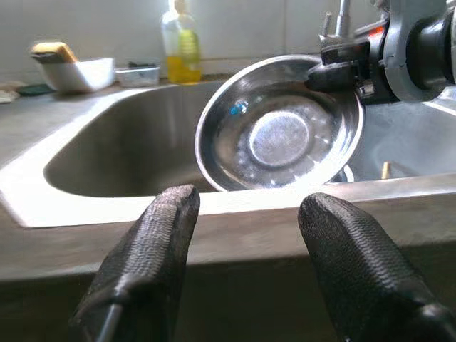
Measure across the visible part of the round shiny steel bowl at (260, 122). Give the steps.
True size ≈ 14.8 cm
Opposite edges: (197, 126), (362, 117)
Apparent size = √((362 − 197)² + (126 − 117)²) = 165 px
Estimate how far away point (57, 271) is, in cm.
13.4
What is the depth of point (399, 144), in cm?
42.9
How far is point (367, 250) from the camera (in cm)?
6.5
